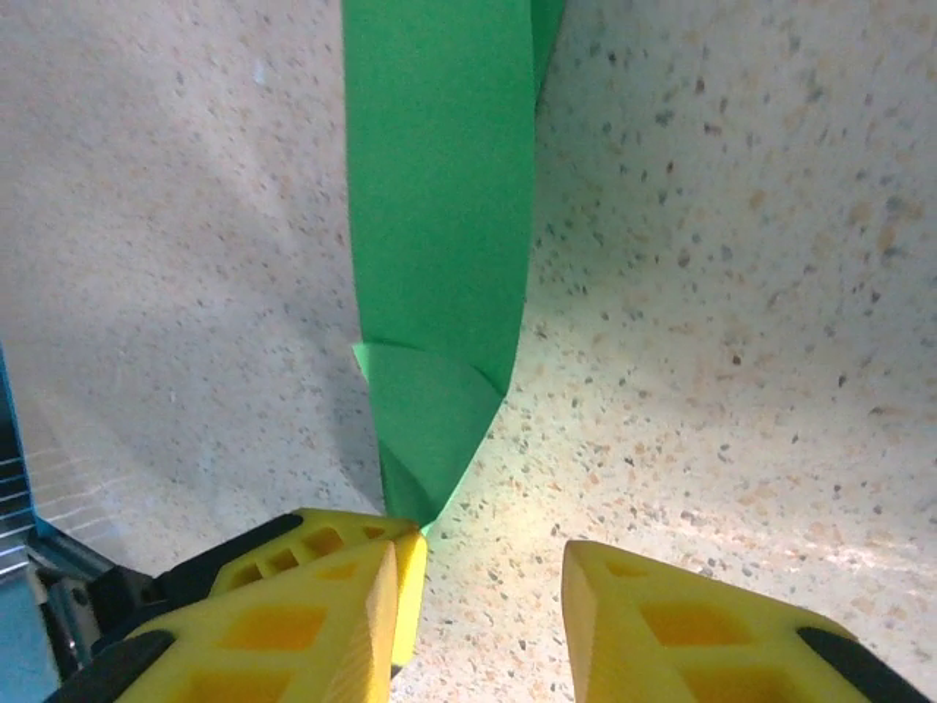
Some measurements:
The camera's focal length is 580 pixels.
[INFO] gripper advance to level with the green paper at pixel (444, 76): 4.8 inches
[INFO] finger alignment to the green paper at pixel (444, 76): Left: 0.4 inches, up: 2.8 inches
